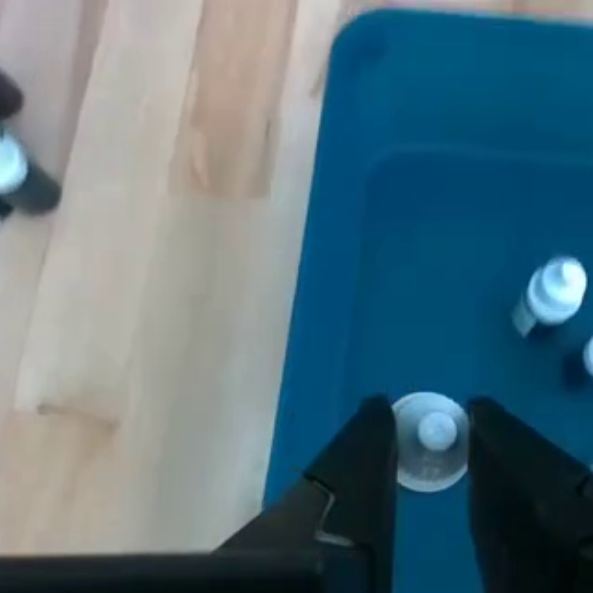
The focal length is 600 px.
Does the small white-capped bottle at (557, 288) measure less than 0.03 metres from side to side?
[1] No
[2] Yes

[2] Yes

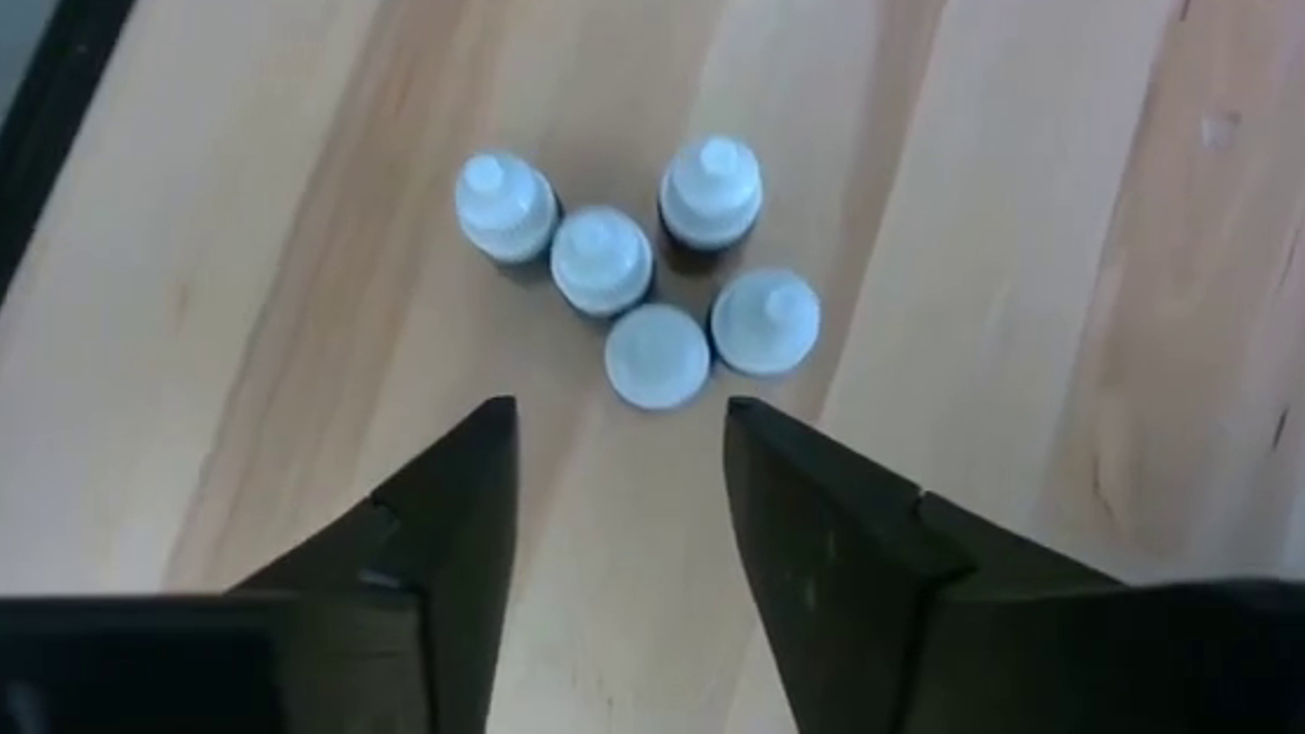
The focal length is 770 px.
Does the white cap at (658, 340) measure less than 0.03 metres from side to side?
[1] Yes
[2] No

[1] Yes

